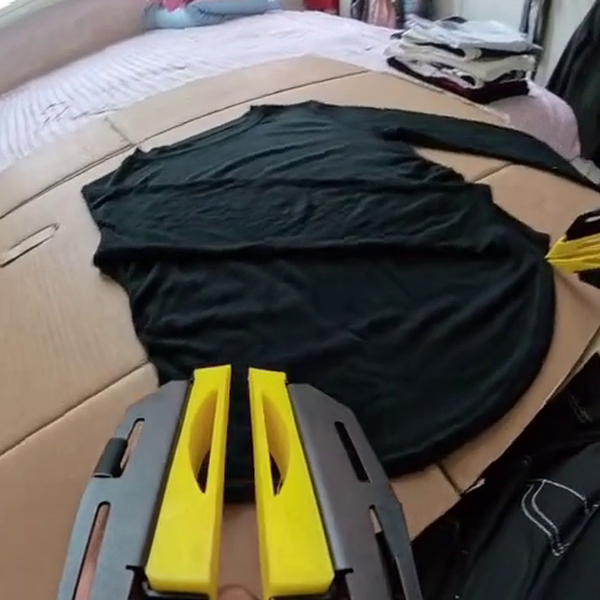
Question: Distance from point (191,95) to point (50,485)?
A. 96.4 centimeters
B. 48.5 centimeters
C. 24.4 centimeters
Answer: A. 96.4 centimeters

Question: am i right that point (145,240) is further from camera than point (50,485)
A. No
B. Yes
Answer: B. Yes

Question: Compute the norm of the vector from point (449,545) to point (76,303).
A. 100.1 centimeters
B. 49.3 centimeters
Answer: B. 49.3 centimeters

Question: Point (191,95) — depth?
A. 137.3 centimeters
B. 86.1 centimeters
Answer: B. 86.1 centimeters

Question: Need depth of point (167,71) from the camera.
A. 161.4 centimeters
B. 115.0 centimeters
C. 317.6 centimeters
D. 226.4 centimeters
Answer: B. 115.0 centimeters

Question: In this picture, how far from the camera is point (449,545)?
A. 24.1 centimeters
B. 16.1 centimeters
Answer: A. 24.1 centimeters

